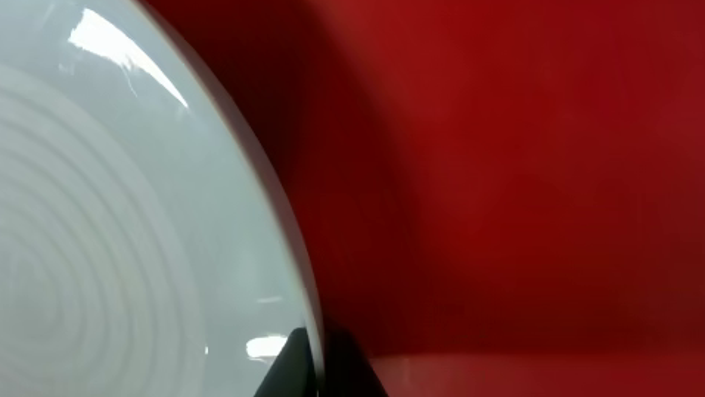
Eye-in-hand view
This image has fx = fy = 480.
range to the surface at (534, 294): 9 cm
the surface at (303, 341) depth estimate: 8 cm
viewer distance to the surface at (339, 28): 8 cm
farthest of the surface at (108, 83) and the surface at (674, 68): The surface at (108, 83)
the surface at (572, 335) z-depth: 9 cm
